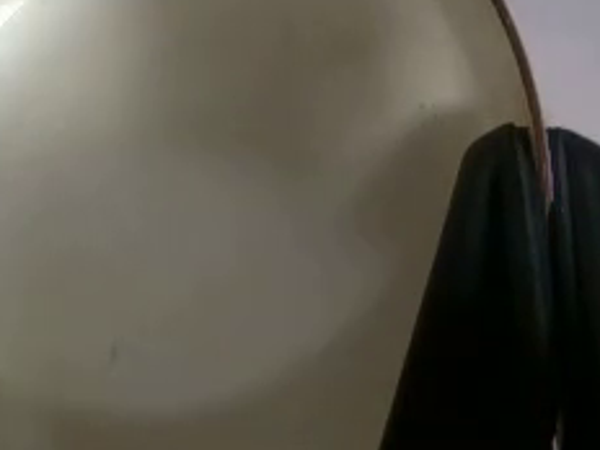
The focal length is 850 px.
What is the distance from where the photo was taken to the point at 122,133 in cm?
18.0

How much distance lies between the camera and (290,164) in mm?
166

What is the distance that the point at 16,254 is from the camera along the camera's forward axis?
183mm

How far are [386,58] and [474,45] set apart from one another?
2.0 cm

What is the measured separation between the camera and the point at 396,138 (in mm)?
154

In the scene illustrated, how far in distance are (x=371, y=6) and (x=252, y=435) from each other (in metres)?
0.081

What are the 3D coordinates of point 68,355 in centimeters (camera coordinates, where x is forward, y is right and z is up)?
(17.8, -4.3, -2.5)

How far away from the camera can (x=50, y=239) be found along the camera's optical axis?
0.182 m

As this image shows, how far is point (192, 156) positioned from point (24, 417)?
5.9 cm

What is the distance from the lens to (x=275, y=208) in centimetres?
16.6

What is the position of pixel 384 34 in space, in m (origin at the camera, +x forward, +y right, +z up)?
(0.154, 0.016, 0.035)

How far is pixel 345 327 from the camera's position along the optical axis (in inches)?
6.19

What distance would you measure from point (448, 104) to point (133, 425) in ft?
0.279

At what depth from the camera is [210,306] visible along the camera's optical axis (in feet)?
0.557

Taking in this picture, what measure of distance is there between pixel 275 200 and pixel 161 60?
37 millimetres

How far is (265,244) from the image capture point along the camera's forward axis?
6.57 inches

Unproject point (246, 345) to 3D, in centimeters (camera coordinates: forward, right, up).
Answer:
(16.6, -0.9, -2.2)

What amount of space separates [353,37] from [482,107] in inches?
1.24
